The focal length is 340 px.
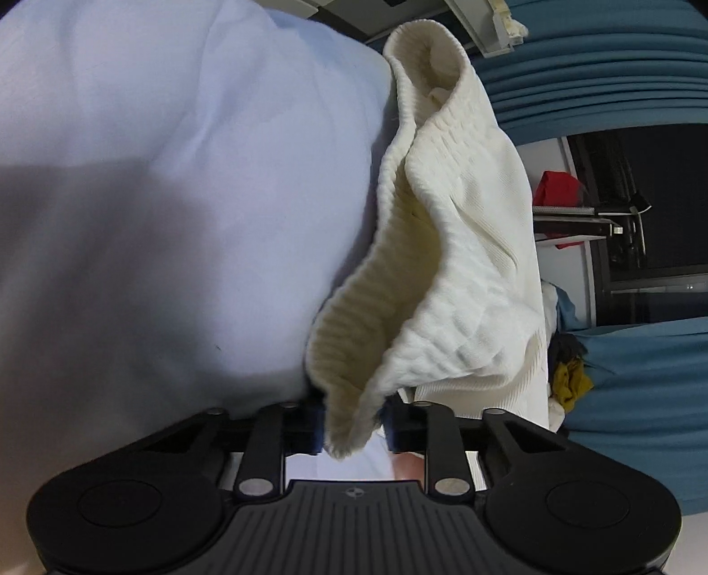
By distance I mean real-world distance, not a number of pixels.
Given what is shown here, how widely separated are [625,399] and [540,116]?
154.4cm

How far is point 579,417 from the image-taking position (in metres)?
1.49

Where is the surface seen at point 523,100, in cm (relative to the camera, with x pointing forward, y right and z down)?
(133.3, 83.3, -94.1)

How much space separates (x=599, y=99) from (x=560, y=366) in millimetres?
1297

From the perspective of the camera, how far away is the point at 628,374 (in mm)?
1279

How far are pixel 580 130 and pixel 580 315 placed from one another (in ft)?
3.11

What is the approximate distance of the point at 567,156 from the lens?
4.501 ft

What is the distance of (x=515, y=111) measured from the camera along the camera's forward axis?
1.38 metres

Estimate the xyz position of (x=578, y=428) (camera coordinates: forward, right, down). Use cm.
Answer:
(149.4, 129.3, 78.3)

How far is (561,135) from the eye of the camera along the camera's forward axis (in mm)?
1326

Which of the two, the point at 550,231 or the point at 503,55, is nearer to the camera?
the point at 550,231

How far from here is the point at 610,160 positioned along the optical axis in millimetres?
1282

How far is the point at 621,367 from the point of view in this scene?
4.189ft

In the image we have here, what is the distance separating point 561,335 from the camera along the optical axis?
4.145 feet

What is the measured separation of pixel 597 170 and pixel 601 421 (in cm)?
137.0

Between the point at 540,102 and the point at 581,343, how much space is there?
119.7cm

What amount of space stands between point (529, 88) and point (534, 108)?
0.11m

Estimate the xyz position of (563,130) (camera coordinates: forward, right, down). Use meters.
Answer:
(1.290, 1.021, -0.793)

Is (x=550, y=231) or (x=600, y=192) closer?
(x=550, y=231)

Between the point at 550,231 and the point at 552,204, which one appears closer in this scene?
the point at 550,231

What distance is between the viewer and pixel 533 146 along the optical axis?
1.46 m
